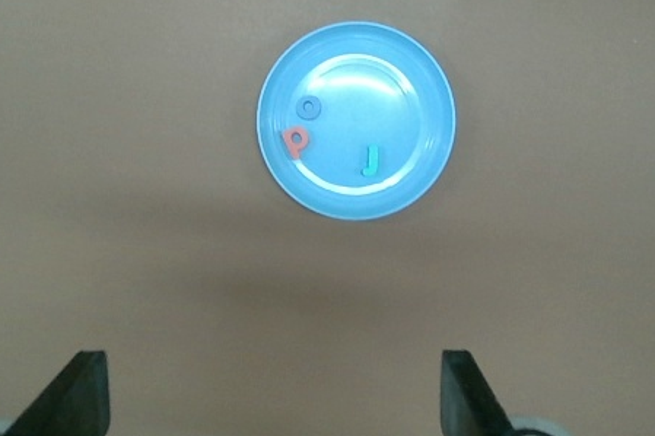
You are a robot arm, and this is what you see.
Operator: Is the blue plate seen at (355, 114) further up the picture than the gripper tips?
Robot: Yes
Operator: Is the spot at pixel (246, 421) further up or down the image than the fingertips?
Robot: Down
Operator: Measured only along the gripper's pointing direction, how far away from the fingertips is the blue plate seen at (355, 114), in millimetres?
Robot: ~421 millimetres
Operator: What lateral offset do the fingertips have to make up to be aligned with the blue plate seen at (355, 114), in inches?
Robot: Right by 2.1 inches
